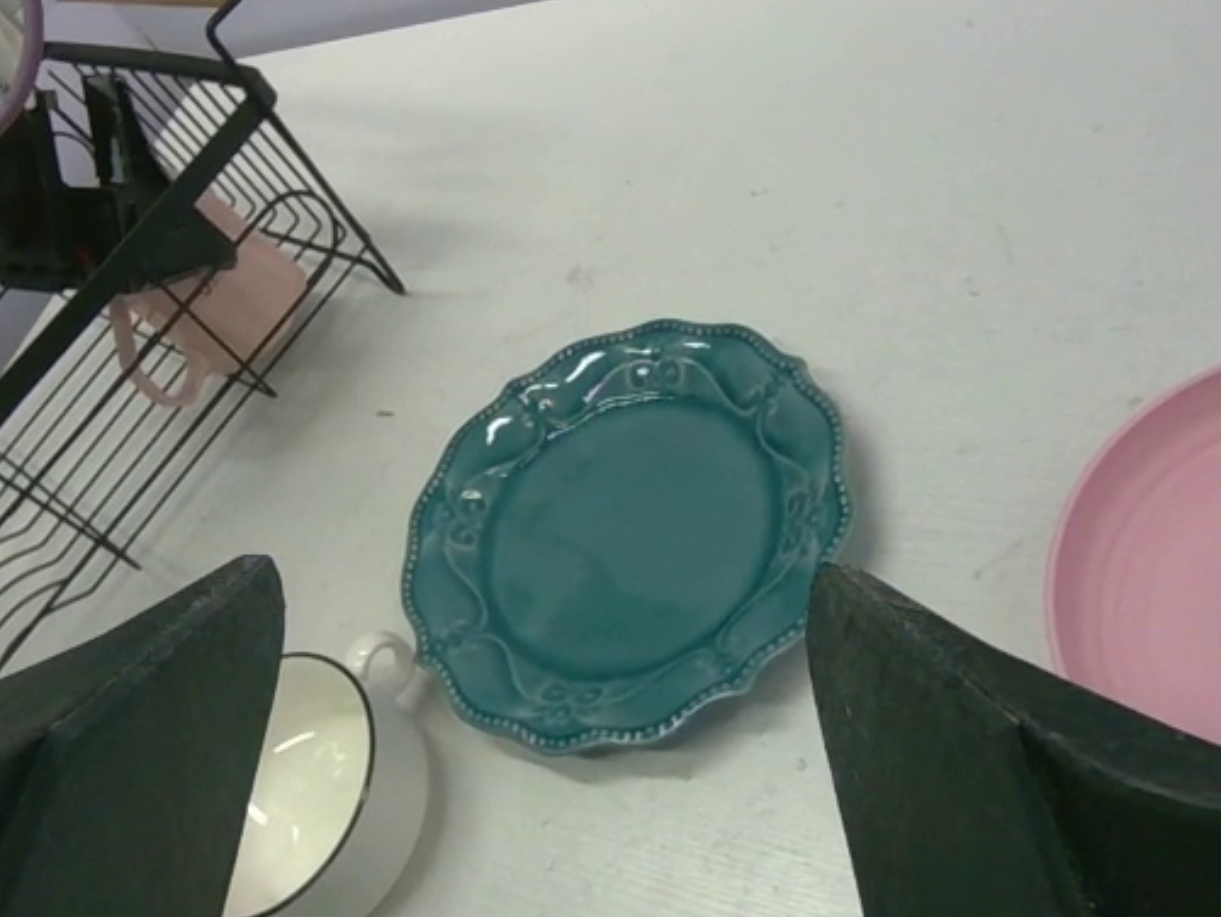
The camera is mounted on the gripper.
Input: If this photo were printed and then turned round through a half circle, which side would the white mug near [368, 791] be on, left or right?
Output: right
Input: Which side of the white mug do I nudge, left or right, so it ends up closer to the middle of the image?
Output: left
